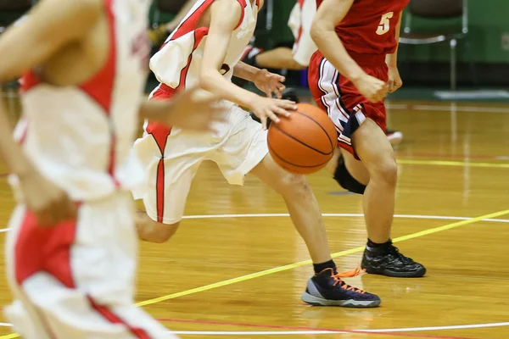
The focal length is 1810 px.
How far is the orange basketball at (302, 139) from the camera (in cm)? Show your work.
Edges: (301, 102), (301, 174)
Real span ≈ 27.8 cm
Apparent span = 174 - 102 = 72 px
Distance = focal length · real span / apparent span = 1810 · 27.8 / 72 = 698.9 cm
